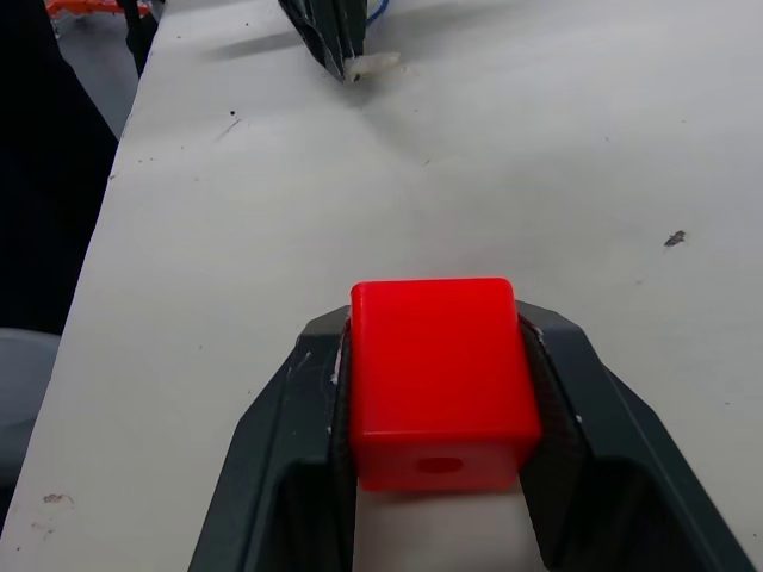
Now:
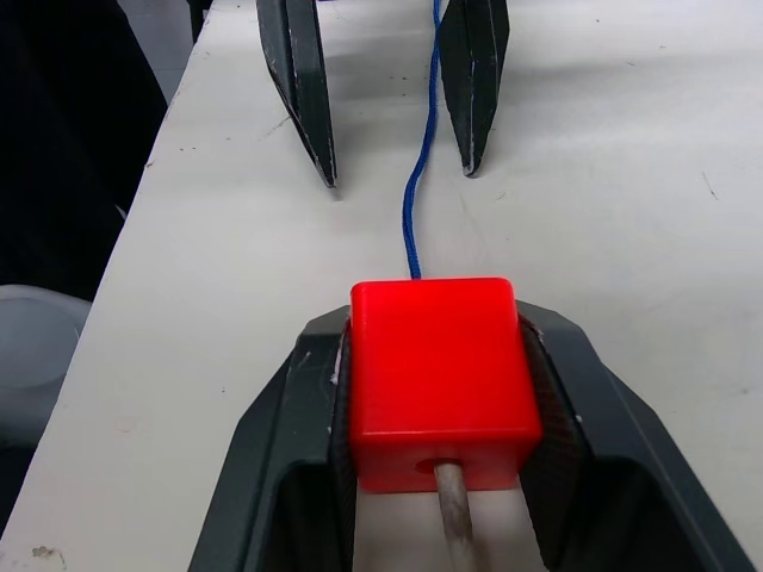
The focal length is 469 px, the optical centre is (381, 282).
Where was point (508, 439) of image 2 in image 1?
on the gripper
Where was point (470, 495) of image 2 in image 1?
moved
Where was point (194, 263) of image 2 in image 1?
[166, 261]
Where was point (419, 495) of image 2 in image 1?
moved
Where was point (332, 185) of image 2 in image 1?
moved
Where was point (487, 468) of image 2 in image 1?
on the gripper
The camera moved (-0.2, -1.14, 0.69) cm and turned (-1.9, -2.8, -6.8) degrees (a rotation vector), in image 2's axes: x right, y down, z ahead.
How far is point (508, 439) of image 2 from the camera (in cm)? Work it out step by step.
In image 1: it moves with the camera, so can't triangulate
Depth ≈ 6.8 cm
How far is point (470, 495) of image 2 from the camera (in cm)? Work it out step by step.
In image 1: it moved, so can't triangulate
Depth ≈ 8.6 cm
